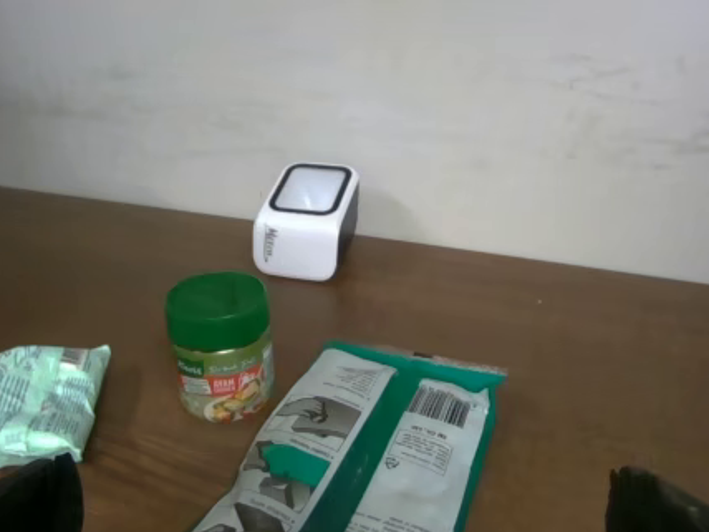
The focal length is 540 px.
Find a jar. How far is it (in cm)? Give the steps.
Pixel: (216, 300)
Endpoints: (213, 274), (229, 421)
Size in pixels = √((229 - 213)² + (421 - 274)²) = 148 px
Real size ≈ 9.8 cm
Depth = focal length × real size / size in pixels = 540 × 9.8 / 148 = 35.8 cm
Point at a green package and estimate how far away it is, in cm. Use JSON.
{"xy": [25, 421], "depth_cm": 31.6}
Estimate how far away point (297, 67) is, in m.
0.60
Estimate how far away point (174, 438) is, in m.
0.35
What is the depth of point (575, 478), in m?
0.32
